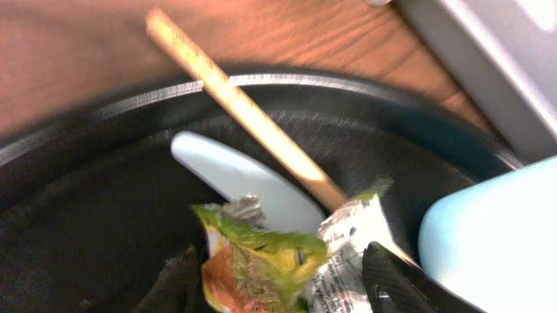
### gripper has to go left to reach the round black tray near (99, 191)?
Yes

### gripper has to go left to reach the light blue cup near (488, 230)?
No

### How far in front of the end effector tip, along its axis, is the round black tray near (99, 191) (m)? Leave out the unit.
0.020

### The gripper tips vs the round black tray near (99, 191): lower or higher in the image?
Lower

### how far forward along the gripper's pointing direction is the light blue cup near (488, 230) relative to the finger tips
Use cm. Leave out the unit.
0.7

